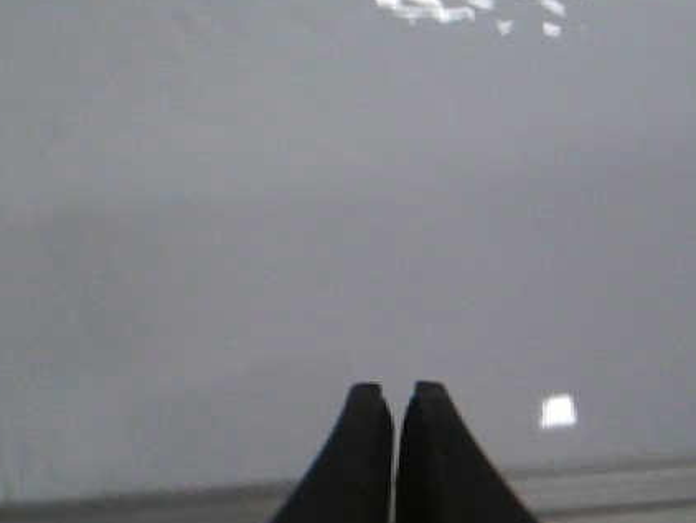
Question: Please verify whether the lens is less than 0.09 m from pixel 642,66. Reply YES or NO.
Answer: NO

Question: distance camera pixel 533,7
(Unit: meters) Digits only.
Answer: 0.181

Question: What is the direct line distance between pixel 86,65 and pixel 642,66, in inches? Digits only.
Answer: 4.9

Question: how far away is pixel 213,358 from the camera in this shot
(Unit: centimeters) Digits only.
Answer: 16.9

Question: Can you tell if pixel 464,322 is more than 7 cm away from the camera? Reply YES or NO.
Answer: YES

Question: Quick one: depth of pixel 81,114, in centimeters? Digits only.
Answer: 17.6

